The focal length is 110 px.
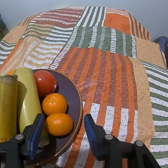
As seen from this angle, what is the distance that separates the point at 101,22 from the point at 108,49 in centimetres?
16.4

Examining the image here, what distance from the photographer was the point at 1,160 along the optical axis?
0.047 metres

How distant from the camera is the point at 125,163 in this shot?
0.349 ft

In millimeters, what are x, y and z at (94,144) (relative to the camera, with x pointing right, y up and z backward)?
(11, -48, -75)

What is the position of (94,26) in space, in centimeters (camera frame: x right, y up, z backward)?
(4.4, 20.9, -34.8)

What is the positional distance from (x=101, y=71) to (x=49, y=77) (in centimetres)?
10.5

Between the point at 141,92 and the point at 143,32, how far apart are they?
38.3 centimetres

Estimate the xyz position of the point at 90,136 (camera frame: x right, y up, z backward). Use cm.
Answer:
(0.8, -4.7, -8.8)

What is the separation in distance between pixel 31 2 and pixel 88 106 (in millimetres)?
1371

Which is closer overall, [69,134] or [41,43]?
[69,134]

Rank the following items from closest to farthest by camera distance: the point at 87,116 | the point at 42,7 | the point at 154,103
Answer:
the point at 87,116
the point at 154,103
the point at 42,7

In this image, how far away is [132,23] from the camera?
39.8 centimetres

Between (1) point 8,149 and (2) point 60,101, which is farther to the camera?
(2) point 60,101

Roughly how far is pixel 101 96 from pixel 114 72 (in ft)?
0.219

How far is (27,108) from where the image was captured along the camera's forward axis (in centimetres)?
11.4

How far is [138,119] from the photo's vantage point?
14.8 cm

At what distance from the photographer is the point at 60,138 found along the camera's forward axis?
12.2 centimetres

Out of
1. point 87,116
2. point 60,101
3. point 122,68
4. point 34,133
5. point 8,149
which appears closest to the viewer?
point 8,149

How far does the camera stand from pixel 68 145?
12.4cm

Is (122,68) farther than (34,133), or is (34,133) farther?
(122,68)

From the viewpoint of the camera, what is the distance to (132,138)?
0.129m

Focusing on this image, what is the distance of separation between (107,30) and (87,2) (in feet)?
3.016

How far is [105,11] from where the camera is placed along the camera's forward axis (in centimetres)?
44.3
